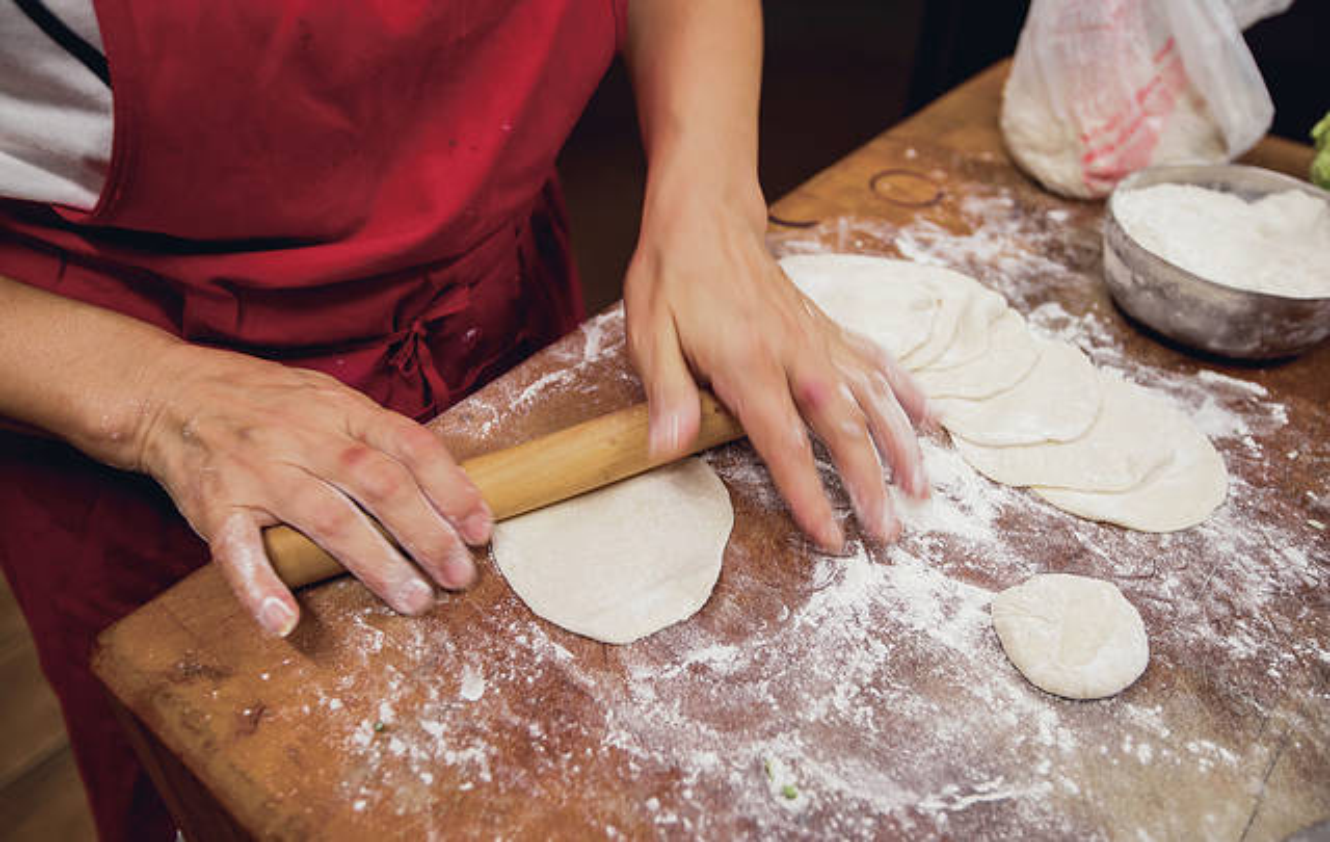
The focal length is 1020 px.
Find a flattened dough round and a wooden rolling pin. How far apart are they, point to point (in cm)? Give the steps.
Flattened dough round: pixel (622, 554), depth ≈ 51.3 cm
Wooden rolling pin: pixel (526, 477), depth ≈ 50.6 cm
Offset in the image plane ≈ 6.1 cm
Depth offset = 51.3 - 50.6 = 0.7 cm
Total distance = √(offset in the image plane² + depth offset²) = √(6.1² + 0.7²) = 6.1 cm
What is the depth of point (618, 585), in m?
0.50
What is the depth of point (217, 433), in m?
0.46
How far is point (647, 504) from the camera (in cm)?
53.5
